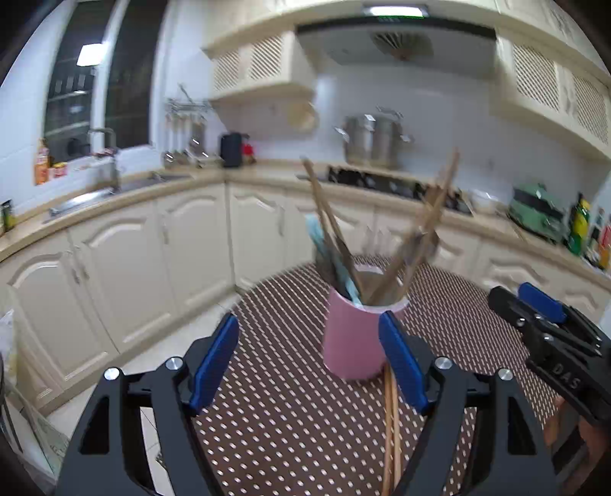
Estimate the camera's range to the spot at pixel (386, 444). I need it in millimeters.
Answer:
162 mm
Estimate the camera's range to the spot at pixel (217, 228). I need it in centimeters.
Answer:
120.5 cm
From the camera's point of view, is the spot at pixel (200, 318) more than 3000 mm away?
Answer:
Nope
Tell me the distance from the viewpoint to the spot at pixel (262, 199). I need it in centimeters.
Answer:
107.4 cm
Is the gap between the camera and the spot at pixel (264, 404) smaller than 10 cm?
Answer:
Nope
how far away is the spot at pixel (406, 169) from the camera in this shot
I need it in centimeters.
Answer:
119.3 cm
